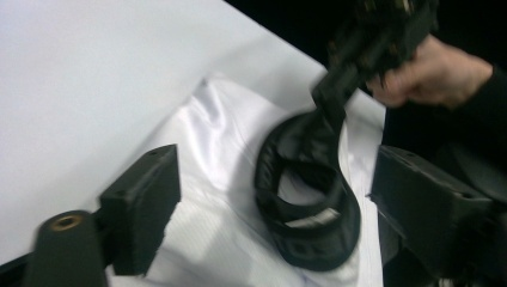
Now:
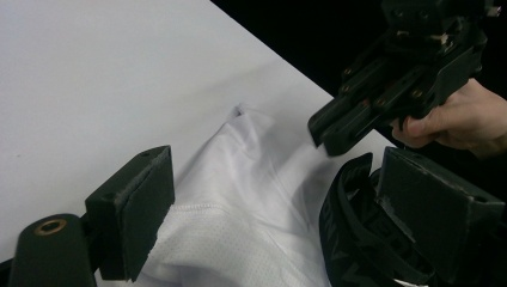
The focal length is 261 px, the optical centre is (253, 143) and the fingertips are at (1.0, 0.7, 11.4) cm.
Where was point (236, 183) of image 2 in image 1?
[196, 153]
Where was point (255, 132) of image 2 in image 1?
[219, 100]
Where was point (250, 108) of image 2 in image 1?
[217, 76]
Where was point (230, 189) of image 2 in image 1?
[189, 160]
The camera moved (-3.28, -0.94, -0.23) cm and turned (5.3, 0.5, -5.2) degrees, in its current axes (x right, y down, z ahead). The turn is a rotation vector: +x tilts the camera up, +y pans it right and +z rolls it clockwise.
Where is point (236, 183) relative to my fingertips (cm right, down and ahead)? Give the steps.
Same point in image 1: (196, 153)
Lens distortion: small
Corrected for the turn = (196, 153) rotated by (-5.3, -0.5, 5.2) degrees = (191, 172)
Disparity in x = 191 - 236 = -45 px
Pixels from centre = 191 - 253 = -62 px
Depth = (focal length * move right - pixels from centre * move ahead) / disparity = (261 * (-3.28) - (-62) * (-0.23)) / (-45) = (-856.08 - 14.26) / (-45) = -870.34 / (-45) = 19.3 cm
Right of the camera = (x - centre x) * depth / focal length = (236 - 253) * 19.3 / 261 = -1.3 cm
Down from the camera = (y - centre y) * depth / focal length = (183 - 143) * 19.3 / 261 = 3.0 cm
From the fingertips = (right, down, depth) - fingertips = (-1.3, 3.0, 19.3) - (1.0, 0.7, 11.4) = (-2.3, 2.3, 7.9) cm
Between the fingers? no
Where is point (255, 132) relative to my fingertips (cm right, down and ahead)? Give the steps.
Same point in image 1: (219, 100)
Lens distortion: small
Corrected for the turn = (219, 100) rotated by (-5.3, -0.5, 5.2) degrees = (220, 121)
Disparity in x = 220 - 255 = -35 px
Pixels from centre = 220 - 253 = -33 px
Depth = (focal length * move right - pixels from centre * move ahead) / disparity = (261 * (-3.28) - (-33) * (-0.23)) / (-35) = (-856.08 - 7.59) / (-35) = -863.67 / (-35) = 24.7 cm
Right of the camera = (x - centre x) * depth / focal length = (255 - 253) * 24.7 / 261 = 0.2 cm
Down from the camera = (y - centre y) * depth / focal length = (132 - 143) * 24.7 / 261 = -1.0 cm
From the fingertips = (right, down, depth) - fingertips = (0.2, -1.0, 24.7) - (1.0, 0.7, 11.4) = (-0.8, -1.7, 13.3) cm
Between the fingers? no
